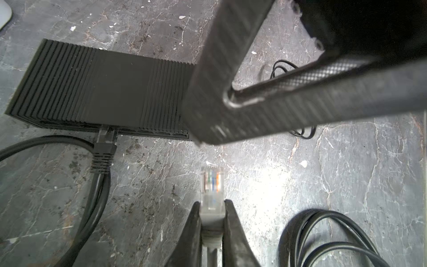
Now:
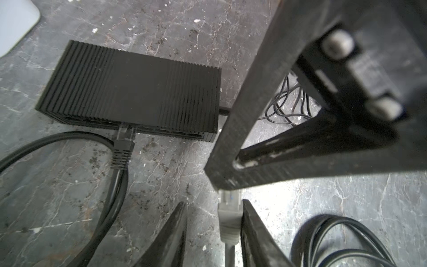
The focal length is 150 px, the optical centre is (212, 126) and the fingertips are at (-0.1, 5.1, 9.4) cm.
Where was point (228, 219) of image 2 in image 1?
[209, 222]
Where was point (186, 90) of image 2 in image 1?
[169, 89]
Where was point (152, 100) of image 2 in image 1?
[134, 101]
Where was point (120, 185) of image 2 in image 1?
[101, 189]
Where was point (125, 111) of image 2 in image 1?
[104, 112]
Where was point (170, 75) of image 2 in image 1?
[152, 74]
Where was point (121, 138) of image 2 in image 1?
[101, 140]
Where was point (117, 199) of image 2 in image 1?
[98, 204]
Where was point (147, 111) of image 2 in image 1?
[128, 112]
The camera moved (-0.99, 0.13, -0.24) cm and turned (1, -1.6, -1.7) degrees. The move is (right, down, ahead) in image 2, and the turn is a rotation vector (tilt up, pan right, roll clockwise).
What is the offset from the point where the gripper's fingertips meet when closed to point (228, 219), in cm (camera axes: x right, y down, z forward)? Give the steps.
Same point in image 1: (209, 222)
Lens distortion: small
With the camera's turn undone = (209, 222) rotated by (-1, 1.6, 1.7) degrees = (210, 226)
Disparity in x = 210 − 228 = -18 px
Pixels from centre = 210 − 212 = -2 px
Depth = (focal length × move right − pixels from centre × move ahead) ÷ disparity = (150 × (-0.99) − (-2) × (-0.24)) ÷ (-18) = (-148.5 − 0.48) ÷ (-18) = -148.98 ÷ (-18) = 8.3 cm
Right of the camera ≈ 0.8 cm
Down from the camera ≈ 4.8 cm
From the fingertips = (right, down, depth) − fingertips = (0.8, 4.8, 8.3) − (-0.1, 5.1, 9.4) = (0.9, -0.3, -1.1) cm
Would the fingertips close on that exact spot? yes
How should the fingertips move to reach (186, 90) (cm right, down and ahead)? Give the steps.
Same point in image 1: (169, 89)
Lens distortion: small
With the camera's turn undone = (169, 89) rotated by (-1, 1.6, 1.7) degrees = (175, 91)
Disparity in x = 175 − 186 = -11 px
Pixels from centre = 175 − 212 = -37 px
Depth = (focal length × move right − pixels from centre × move ahead) ÷ disparity = (150 × (-0.99) − (-37) × (-0.24)) ÷ (-11) = (-148.5 − 8.88) ÷ (-11) = -157.38 ÷ (-11) = 14.3 cm
Right of the camera ≈ -2.5 cm
Down from the camera ≈ -3.2 cm
From the fingertips = (right, down, depth) − fingertips = (-2.5, -3.2, 14.3) − (-0.1, 5.1, 9.4) = (-2.4, -8.3, 4.9) cm
Would the fingertips close on that exact spot? no
